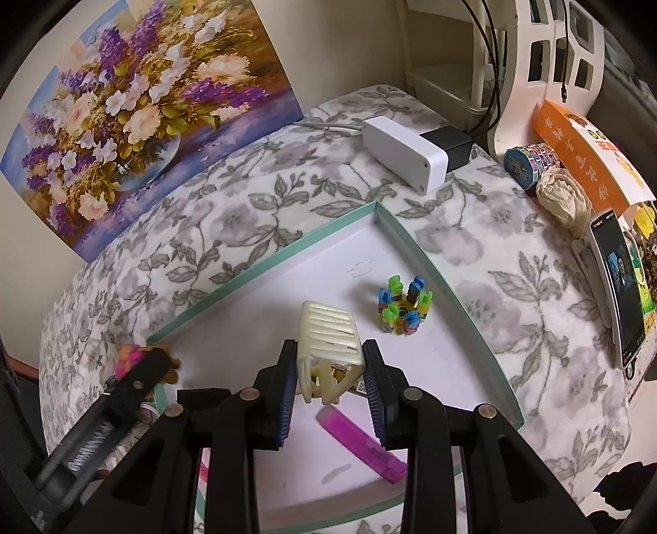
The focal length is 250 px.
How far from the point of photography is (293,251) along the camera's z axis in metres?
0.232

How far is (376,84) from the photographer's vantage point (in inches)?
15.65

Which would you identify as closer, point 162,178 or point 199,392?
point 199,392

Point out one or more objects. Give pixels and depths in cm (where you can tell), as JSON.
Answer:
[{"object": "phone", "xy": [621, 288]}, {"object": "multicoloured block ring", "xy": [403, 306]}, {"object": "white box", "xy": [403, 153], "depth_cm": 23.3}, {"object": "purple lighter", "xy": [360, 441], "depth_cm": 16.6}, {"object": "orange packet", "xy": [582, 151]}]

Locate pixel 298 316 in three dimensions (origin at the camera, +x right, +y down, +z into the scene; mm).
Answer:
(-26, 31, 228)

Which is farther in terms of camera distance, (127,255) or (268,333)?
(127,255)

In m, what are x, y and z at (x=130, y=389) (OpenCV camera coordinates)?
(-0.112, 0.061, 0.101)

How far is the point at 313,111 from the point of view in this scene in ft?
1.213

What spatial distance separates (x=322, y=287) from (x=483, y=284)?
0.496 feet

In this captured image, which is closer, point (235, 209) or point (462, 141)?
point (462, 141)

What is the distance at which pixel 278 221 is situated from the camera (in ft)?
0.924

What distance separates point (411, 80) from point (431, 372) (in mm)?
539

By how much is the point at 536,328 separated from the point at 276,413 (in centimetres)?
22.8

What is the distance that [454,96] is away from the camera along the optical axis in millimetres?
304

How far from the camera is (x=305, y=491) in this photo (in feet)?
0.533

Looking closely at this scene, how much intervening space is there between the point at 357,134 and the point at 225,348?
1.061ft

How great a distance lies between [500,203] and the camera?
0.737 feet

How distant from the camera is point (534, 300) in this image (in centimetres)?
17.8
